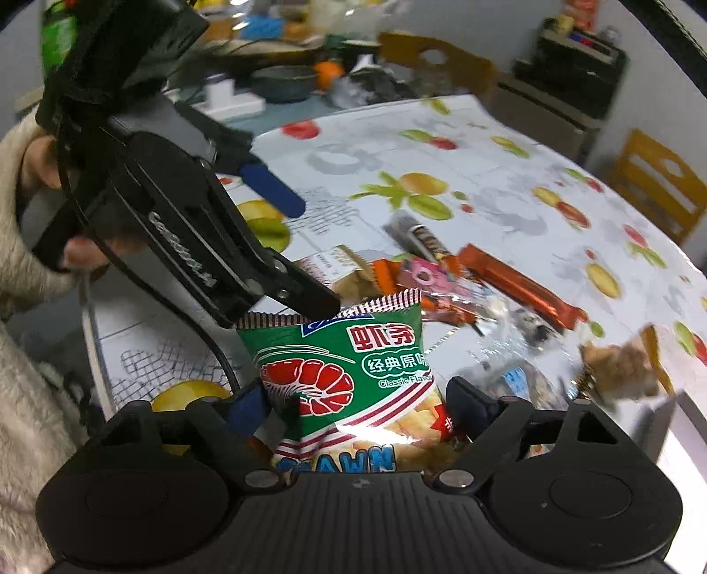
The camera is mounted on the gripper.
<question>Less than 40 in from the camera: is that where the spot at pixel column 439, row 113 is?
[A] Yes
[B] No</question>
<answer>[A]</answer>
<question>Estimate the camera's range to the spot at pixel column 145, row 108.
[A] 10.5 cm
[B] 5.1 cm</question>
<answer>[A]</answer>
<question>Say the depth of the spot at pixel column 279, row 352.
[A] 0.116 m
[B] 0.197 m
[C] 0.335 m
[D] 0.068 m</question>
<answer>[A]</answer>
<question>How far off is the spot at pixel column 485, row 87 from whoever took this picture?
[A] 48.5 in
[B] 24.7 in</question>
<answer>[B]</answer>
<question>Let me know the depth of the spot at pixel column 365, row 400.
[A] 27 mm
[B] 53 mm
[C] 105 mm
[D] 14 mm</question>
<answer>[C]</answer>
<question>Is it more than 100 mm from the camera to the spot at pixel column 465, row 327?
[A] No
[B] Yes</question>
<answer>[B]</answer>
